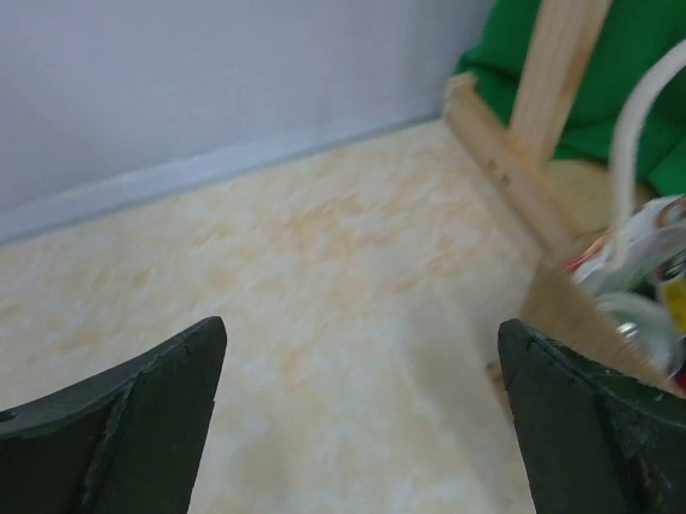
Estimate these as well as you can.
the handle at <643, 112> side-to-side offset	right by 12.6 cm
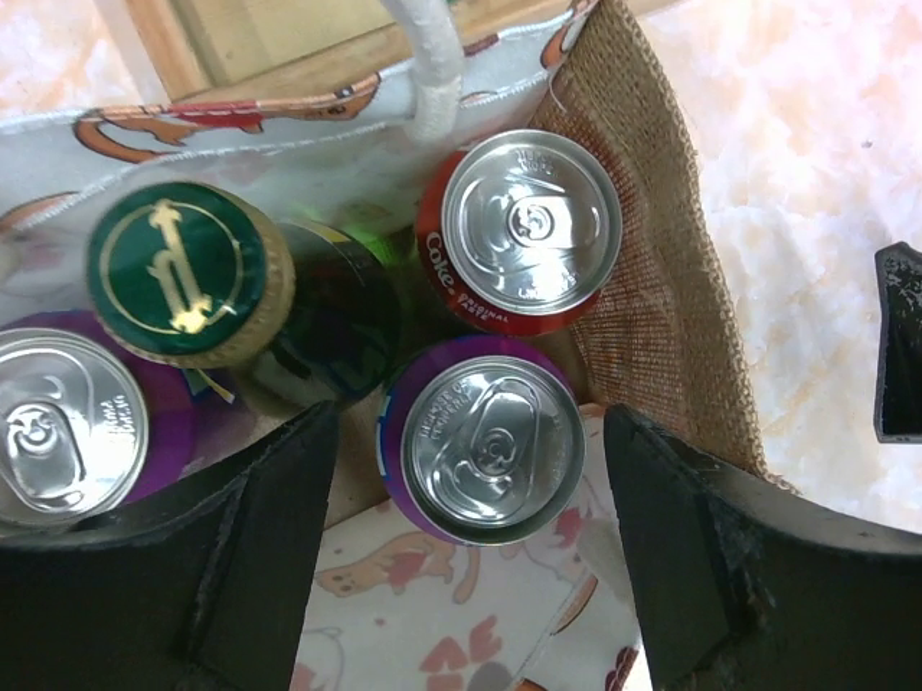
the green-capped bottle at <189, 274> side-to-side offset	left by 4.0 cm
